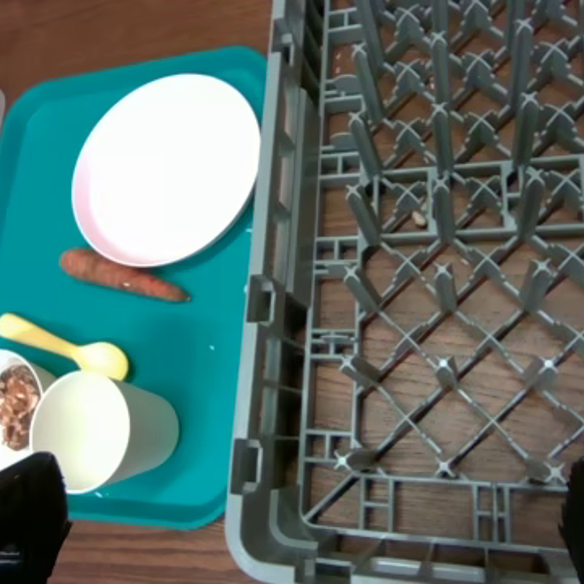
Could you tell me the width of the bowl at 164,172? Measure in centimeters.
18.6 centimeters.
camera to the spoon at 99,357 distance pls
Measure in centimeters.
43.3 centimeters.
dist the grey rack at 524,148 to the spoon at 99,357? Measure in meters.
0.361 meters.
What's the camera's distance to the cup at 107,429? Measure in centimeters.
34.1 centimeters.
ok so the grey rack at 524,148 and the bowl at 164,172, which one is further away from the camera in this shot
The bowl.
